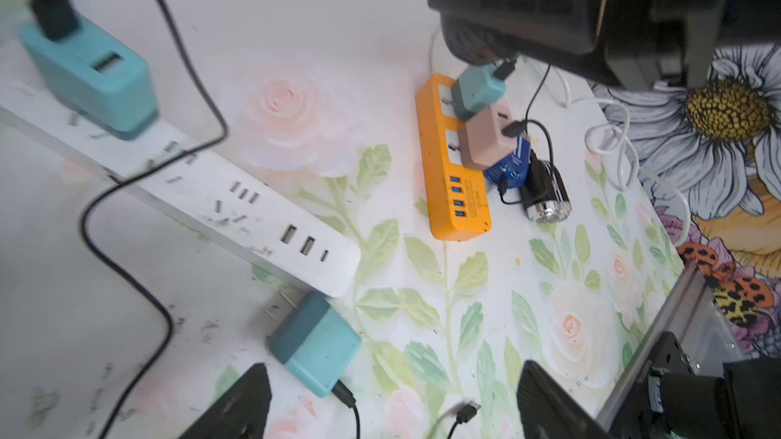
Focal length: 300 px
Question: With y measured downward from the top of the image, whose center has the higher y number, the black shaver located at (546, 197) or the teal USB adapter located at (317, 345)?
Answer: the teal USB adapter

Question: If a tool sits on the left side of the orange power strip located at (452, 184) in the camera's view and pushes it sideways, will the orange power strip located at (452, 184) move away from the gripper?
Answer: yes

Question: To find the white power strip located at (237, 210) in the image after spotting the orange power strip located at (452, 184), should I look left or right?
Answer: left

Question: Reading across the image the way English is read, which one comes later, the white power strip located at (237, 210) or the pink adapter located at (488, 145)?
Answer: the pink adapter

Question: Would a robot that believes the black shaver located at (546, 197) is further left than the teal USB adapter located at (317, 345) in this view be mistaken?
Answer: yes

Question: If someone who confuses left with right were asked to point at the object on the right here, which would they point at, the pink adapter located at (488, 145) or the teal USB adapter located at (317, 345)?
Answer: the teal USB adapter

